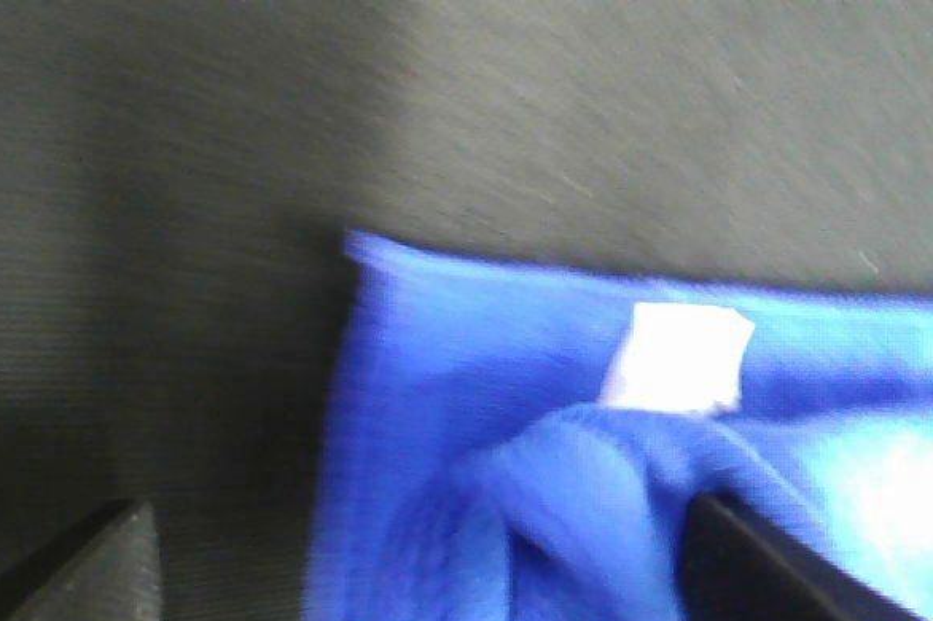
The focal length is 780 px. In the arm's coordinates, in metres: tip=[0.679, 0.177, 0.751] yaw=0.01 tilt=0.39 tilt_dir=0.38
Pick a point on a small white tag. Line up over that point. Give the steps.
Small white tag: pixel (677, 359)
Where the gripper would land: (378, 502)
Offset right in the picture ≈ 0.060 m
Offset up in the picture ≈ 0.022 m
Picture right, in the arm's axes = (cos(yaw), sin(yaw)) = (cos(0.01), sin(0.01)) = (1.000, 0.010)
Picture up, in the arm's axes = (-sin(yaw), cos(yaw)) = (-0.010, 1.000)
Move = offset right × picture right + offset up × picture up = 0.060 × (1.000, 0.010) + 0.022 × (-0.010, 1.000) = (0.060, 0.023) m
Goal = tip + move = (0.679, 0.177) + (0.060, 0.023) = (0.739, 0.200) m
Distance to move = √(0.060² + 0.023²) = 0.064 m
Lined up before moving (within 0.02 m)? 0.064 ≥ 0.02, so no
